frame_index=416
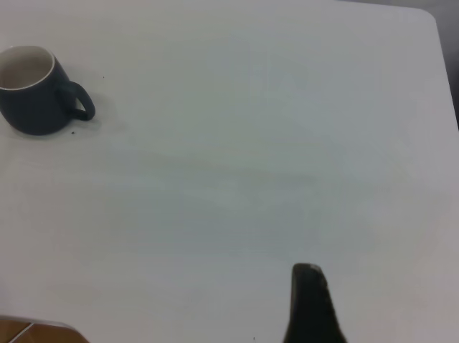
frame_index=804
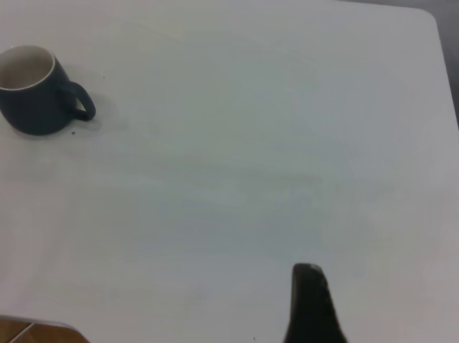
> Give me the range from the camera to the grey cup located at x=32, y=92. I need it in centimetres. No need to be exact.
~50 cm
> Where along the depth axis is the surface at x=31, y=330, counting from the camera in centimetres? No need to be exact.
~44 cm
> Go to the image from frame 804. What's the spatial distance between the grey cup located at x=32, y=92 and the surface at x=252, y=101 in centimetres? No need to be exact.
~27 cm
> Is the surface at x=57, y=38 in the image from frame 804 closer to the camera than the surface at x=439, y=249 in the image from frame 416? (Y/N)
N
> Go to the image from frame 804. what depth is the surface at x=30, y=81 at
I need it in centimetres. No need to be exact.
~54 cm
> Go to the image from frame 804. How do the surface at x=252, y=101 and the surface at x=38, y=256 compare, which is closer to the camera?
the surface at x=38, y=256
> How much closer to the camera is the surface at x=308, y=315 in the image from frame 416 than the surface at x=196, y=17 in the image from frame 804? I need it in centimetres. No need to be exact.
58 cm
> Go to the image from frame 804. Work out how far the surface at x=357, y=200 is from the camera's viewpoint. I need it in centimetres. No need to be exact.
~51 cm
